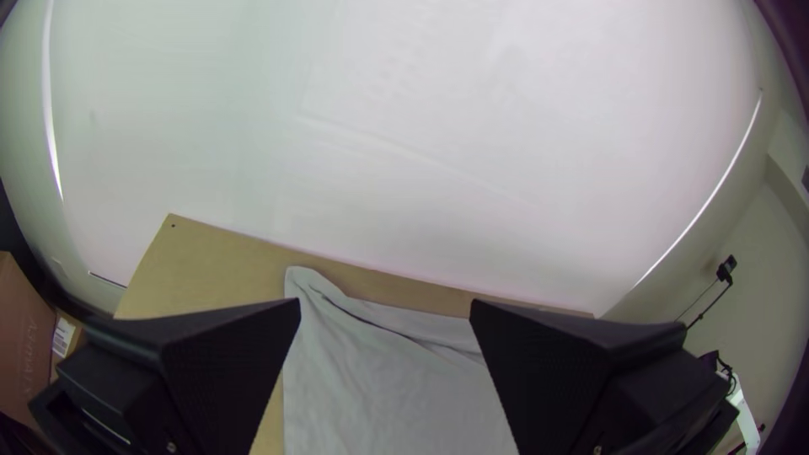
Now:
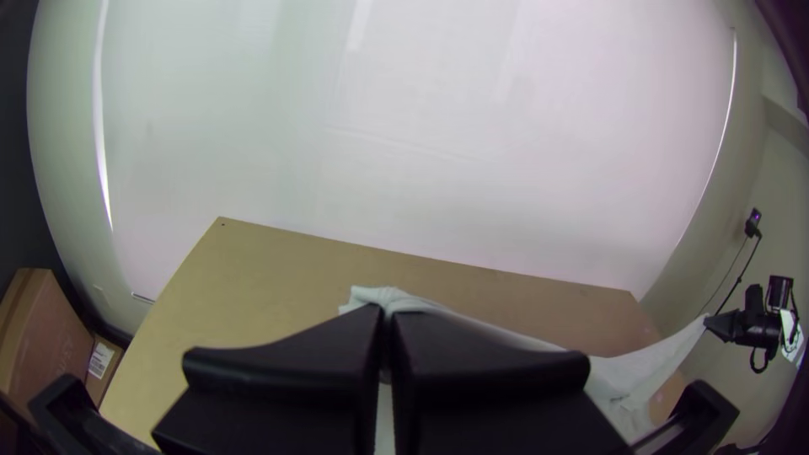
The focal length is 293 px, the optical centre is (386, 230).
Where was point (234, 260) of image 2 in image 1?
[186, 276]
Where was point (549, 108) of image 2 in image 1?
[559, 139]
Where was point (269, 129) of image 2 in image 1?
[225, 125]
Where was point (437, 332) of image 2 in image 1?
on the gripper
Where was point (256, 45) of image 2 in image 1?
[215, 20]
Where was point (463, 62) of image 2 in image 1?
[475, 73]
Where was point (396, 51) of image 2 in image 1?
[393, 47]
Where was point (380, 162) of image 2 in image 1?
[353, 175]
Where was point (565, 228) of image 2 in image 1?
[541, 255]
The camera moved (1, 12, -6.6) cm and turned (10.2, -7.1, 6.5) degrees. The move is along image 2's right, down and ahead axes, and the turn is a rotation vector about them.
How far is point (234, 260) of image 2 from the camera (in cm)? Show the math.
Same point in image 1: (186, 276)
Lens distortion: too large to triangulate
Estimated depth ≈ 45.4 cm
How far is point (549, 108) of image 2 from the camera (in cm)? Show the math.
Same point in image 1: (559, 139)
Lens distortion: too large to triangulate
Estimated depth ≈ 46.5 cm
